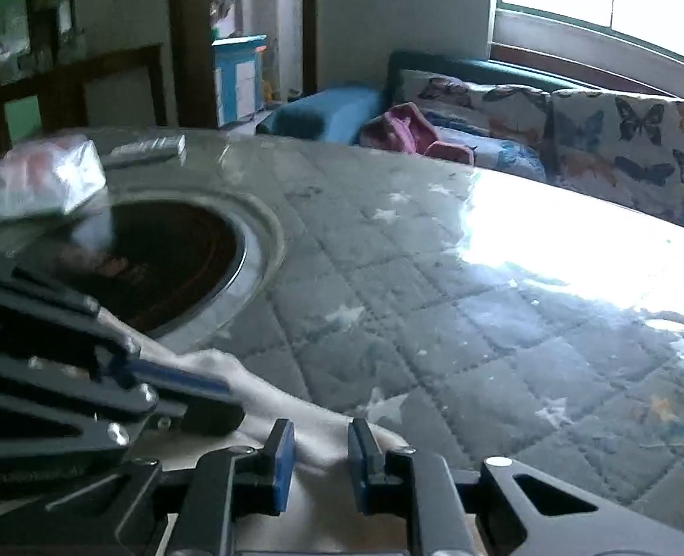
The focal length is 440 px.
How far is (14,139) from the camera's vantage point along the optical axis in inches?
114.36

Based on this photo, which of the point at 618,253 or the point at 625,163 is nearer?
the point at 618,253

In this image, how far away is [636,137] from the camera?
133.2 centimetres

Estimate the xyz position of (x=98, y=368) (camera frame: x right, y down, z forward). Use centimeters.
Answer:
(-8.8, 3.1, 14.1)

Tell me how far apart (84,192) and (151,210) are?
0.092m

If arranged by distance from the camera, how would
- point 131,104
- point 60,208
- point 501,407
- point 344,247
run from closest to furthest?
point 501,407 < point 344,247 < point 60,208 < point 131,104

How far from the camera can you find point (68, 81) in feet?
6.062

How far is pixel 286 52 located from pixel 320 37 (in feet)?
7.321

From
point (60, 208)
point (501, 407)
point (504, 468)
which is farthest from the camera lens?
point (60, 208)

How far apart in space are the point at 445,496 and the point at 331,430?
98mm

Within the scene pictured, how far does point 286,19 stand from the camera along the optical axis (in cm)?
358.8

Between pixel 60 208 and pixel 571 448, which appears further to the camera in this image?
pixel 60 208

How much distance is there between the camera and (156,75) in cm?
209.2

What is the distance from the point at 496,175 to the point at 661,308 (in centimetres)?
25.5

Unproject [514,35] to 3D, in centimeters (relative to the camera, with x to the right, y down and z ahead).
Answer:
(92.1, -131.0, 198.9)

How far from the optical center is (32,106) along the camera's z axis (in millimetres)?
2696

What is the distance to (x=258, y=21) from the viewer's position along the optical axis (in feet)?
11.613

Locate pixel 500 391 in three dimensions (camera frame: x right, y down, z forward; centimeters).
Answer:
(8.0, 5.5, 20.8)

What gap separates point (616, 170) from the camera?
1386 millimetres

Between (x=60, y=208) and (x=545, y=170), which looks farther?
(x=545, y=170)

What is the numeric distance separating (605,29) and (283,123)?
1971 mm

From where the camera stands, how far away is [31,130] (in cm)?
291.7

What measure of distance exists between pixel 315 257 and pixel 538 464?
20.3cm
